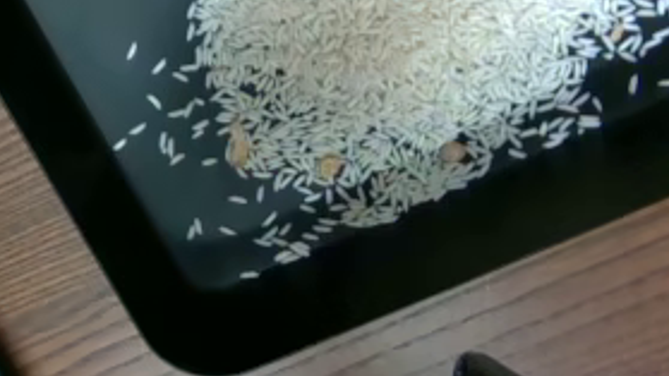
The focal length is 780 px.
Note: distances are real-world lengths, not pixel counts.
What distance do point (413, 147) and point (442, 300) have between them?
2.48 inches

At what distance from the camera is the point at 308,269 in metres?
0.29

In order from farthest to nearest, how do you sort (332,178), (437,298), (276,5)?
(437,298), (332,178), (276,5)

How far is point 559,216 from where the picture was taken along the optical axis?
0.28 m

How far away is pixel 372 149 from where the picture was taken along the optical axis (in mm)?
284

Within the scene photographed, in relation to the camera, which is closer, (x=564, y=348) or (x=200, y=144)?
(x=200, y=144)

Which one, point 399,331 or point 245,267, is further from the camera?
point 399,331

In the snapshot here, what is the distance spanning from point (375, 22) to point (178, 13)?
6.6 centimetres

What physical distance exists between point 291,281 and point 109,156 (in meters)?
0.08

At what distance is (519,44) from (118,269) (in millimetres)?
157

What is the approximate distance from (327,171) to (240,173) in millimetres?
31

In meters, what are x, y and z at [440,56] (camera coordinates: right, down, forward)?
(0.034, -0.045, 0.275)

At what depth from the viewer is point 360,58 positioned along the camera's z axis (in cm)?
27.0

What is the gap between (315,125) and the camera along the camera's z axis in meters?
0.28

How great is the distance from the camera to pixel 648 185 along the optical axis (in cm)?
28.3

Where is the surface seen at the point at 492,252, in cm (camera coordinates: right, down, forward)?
(5.1, 2.1, 28.2)

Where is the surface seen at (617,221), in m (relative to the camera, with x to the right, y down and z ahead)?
(0.098, 0.011, 0.310)

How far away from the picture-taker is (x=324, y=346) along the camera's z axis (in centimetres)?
31.4

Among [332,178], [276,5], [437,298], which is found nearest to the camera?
[276,5]

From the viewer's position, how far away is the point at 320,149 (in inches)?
11.06

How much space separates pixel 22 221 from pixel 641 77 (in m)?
0.22

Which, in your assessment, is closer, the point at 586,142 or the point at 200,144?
the point at 200,144

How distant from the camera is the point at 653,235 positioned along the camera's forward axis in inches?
12.34
